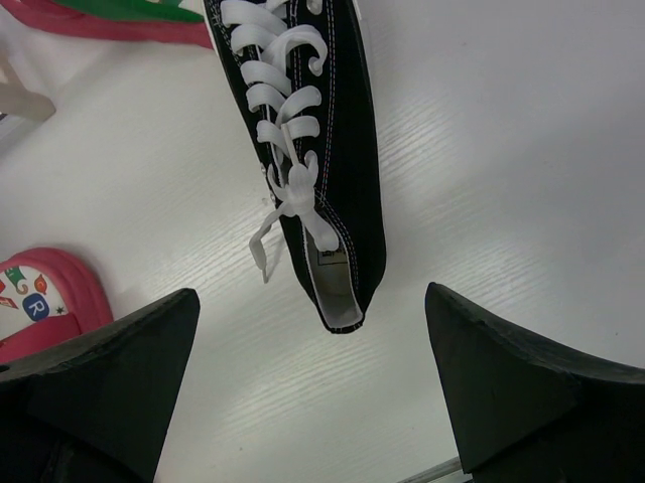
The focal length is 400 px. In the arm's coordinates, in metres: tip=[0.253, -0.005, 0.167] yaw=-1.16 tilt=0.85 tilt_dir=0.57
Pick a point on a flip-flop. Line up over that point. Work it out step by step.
Flip-flop: pixel (52, 299)
Where the gripper would land: (340, 272)
Gap right in the image ≈ -0.223 m
Gap up in the image ≈ -0.026 m
Image right, in the arm's axes = (cos(yaw), sin(yaw)) = (cos(-1.16), sin(-1.16)) = (0.399, -0.917)
Image up, in the arm's axes = (-sin(yaw), cos(yaw)) = (0.917, 0.399)
Move = gap right × image right + gap up × image up = -0.223 × (0.399, -0.917) + (-0.026) × (0.917, 0.399) = (-0.113, 0.194) m
Target = tip + move = (0.253, -0.005) + (-0.113, 0.194) = (0.140, 0.189) m
Length of the move = √((-0.113)² + 0.194²) = 0.225 m
Lined up already (within 0.02 m)? 0.225 ≥ 0.02, so no
